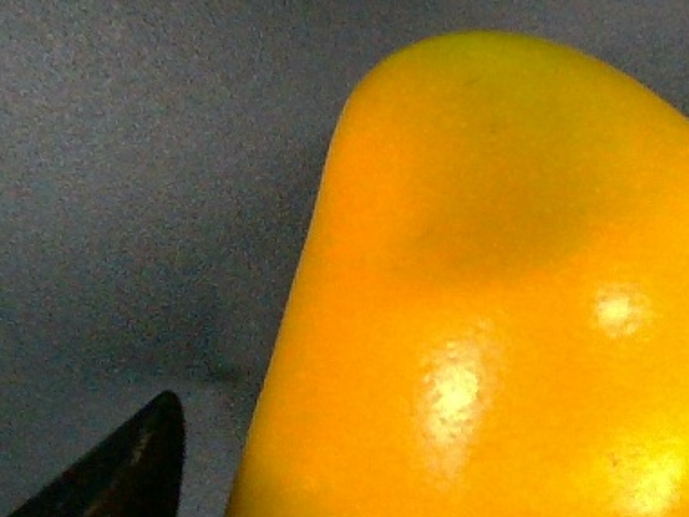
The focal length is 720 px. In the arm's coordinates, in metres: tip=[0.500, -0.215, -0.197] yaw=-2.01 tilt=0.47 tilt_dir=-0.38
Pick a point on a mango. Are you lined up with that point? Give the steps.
Mango: at (537, 398)
Going straight down, the gripper lands at: (448, 423)
Error right in the image ≈ 0.005 m
Error up in the image ≈ 0.012 m
Image right, in the arm's axes = (cos(yaw), sin(yaw)) = (cos(-2.01), sin(-2.01)) = (-0.425, -0.905)
Image up, in the arm's axes = (-sin(yaw), cos(yaw)) = (0.905, -0.425)
Move = error right * image right + error up * image up = 0.005 * (-0.425, -0.905) + 0.012 * (0.905, -0.425) = (0.009, -0.010) m
Goal = tip + move = (0.500, -0.215) + (0.009, -0.010) = (0.509, -0.225) m
Length of the move = sqrt(0.009^2 + (-0.010)^2) = 0.013 m
Lined up (within 0.02 m)? 0.013 < 0.02, so yes
